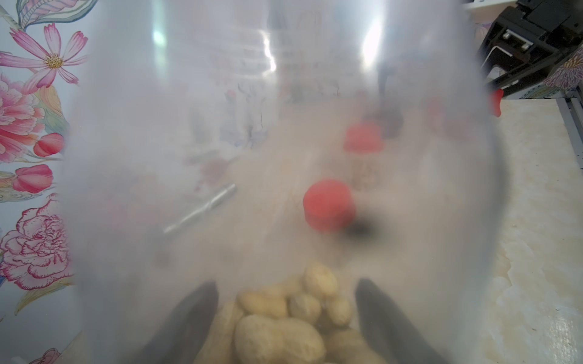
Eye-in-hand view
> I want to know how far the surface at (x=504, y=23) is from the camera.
About 20.4 centimeters from the camera.
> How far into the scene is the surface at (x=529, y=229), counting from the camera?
Its depth is about 29.8 centimeters.
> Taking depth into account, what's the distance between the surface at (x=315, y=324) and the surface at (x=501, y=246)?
That's roughly 37.1 centimeters.
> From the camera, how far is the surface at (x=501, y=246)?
I'd say 29.3 centimeters.
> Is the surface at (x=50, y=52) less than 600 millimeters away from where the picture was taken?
yep
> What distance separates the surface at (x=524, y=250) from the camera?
That's 28.3 centimeters.
